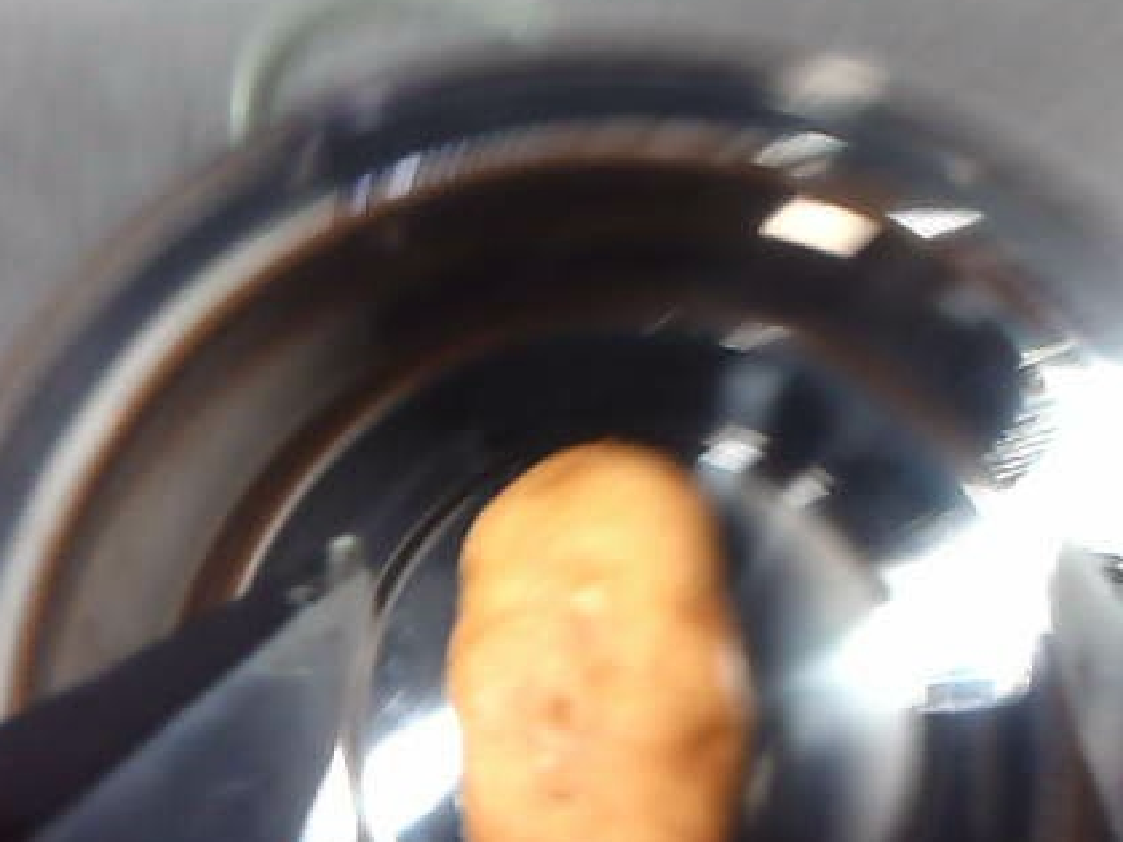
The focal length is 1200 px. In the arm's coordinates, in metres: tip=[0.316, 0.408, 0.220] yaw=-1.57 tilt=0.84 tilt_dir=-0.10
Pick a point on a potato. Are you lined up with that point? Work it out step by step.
Potato: at (597, 688)
Going straight down, the gripper lands at: (651, 717)
Error right in the image ≈ -0.010 m
Error up in the image ≈ 0.005 m
Image right, in the arm's axes = (cos(yaw), sin(yaw)) = (cos(-1.57), sin(-1.57)) = (0.001, -1.000)
Image up, in the arm's axes = (-sin(yaw), cos(yaw)) = (1.000, 0.001)
Move = error right * image right + error up * image up = -0.010 * (0.001, -1.000) + 0.005 * (1.000, 0.001) = (0.005, 0.010) m
New position = tip + move = (0.316, 0.408) + (0.005, 0.010) = (0.321, 0.418) m
Distance to move = sqrt(0.005^2 + 0.010^2) = 0.011 m
Lined up (within 0.02 m)? 0.011 < 0.02, so yes
